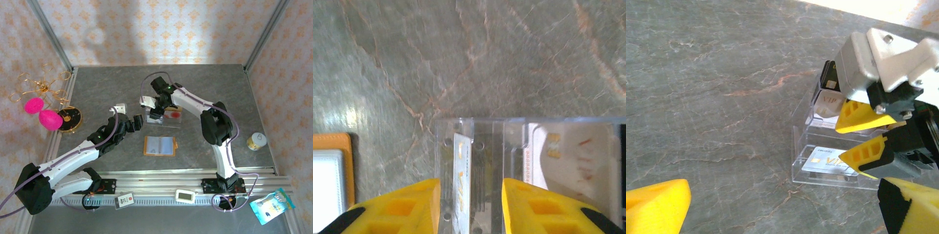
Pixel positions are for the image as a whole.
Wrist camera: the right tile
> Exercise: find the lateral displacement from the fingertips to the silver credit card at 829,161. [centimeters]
Right by 5.9 cm
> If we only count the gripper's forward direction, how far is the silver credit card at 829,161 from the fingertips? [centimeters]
About 12.8 cm
